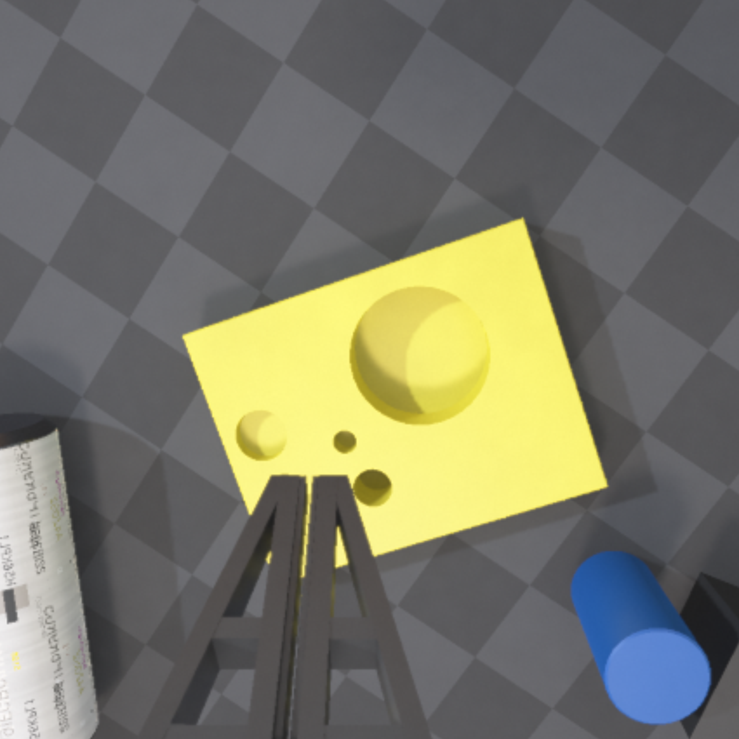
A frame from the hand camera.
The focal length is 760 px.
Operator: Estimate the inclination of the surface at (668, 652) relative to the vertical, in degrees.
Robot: Around 90°
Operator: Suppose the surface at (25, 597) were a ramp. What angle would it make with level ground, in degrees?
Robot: Around 46°
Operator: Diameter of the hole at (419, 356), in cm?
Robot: Around 5.1cm
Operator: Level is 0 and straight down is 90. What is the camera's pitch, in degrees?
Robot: Around 79°
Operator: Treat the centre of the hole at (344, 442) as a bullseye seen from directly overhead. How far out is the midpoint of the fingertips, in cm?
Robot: Around 3.8cm
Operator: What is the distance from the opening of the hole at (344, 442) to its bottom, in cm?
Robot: Around 1.0cm
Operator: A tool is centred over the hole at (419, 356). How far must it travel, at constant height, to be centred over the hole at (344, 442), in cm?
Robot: Around 4.3cm
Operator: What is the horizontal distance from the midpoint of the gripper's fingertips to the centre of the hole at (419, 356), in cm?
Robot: Around 1.4cm
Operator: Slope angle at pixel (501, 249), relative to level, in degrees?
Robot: Around 0°
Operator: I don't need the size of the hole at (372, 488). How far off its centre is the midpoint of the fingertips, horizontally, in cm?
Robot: Around 5.3cm
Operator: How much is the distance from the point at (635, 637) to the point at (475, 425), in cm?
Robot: Around 8.7cm
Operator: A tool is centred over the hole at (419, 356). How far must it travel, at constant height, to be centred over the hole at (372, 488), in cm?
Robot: Around 5.3cm
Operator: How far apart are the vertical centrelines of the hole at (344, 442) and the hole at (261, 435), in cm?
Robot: Around 3.2cm
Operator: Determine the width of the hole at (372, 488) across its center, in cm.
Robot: Around 1.5cm
